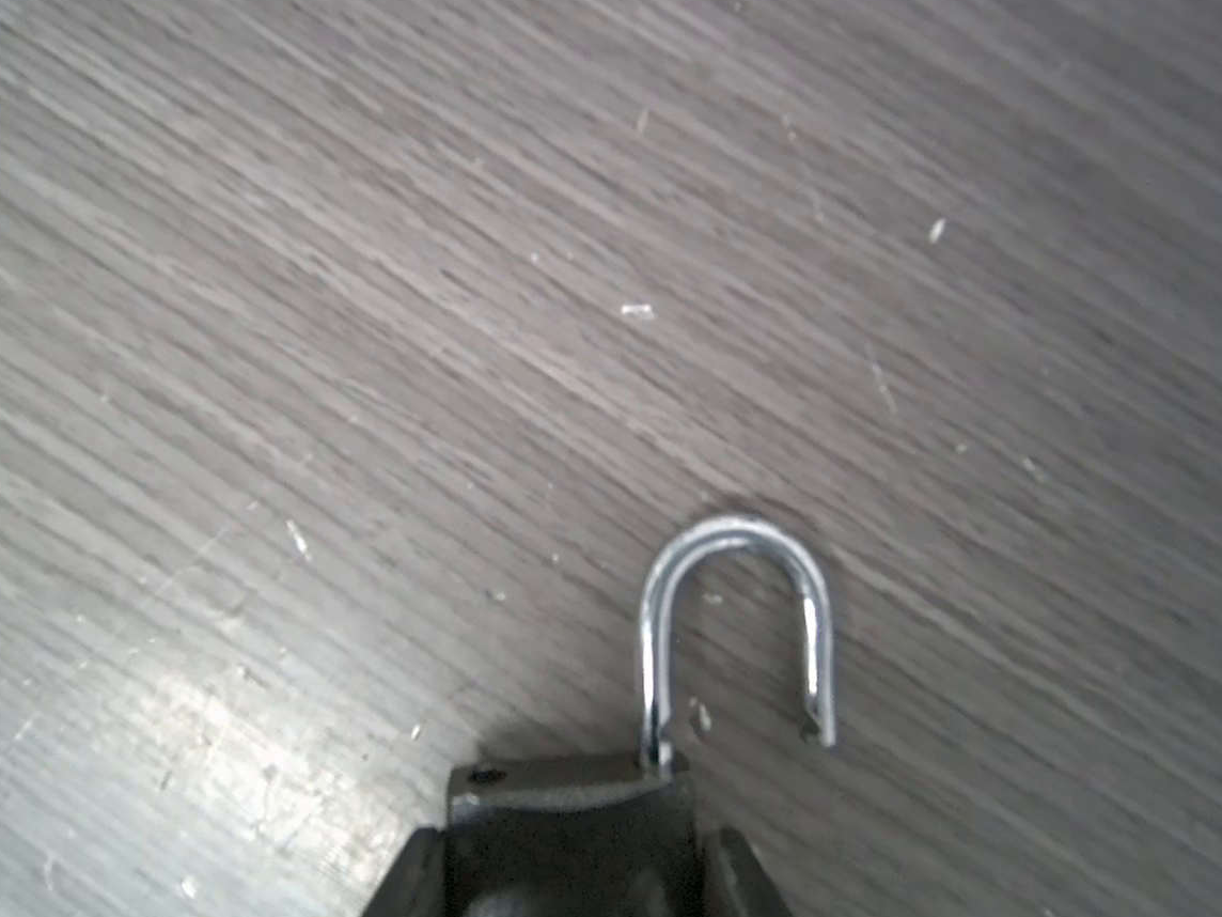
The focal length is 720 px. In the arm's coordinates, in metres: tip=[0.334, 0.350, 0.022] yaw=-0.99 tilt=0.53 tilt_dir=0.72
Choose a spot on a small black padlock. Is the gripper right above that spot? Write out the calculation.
Small black padlock: pixel (565, 806)
Going straight down, the gripper lands at: (570, 863)
Offset right in the image: about -0.001 m
Offset up in the image: about 0.010 m
Image right, in the arm's axes = (cos(yaw), sin(yaw)) = (cos(-0.99), sin(-0.99)) = (0.549, -0.836)
Image up, in the arm's axes = (-sin(yaw), cos(yaw)) = (0.836, 0.549)
Move = offset right * image right + offset up * image up = -0.001 * (0.549, -0.836) + 0.010 * (0.836, 0.549) = (0.008, 0.006) m
Target = tip + move = (0.334, 0.350) + (0.008, 0.006) = (0.342, 0.356) m
Distance to move = sqrt(0.008^2 + 0.006^2) = 0.010 m
Lined up (within 0.02 m)? 0.010 < 0.02, so yes
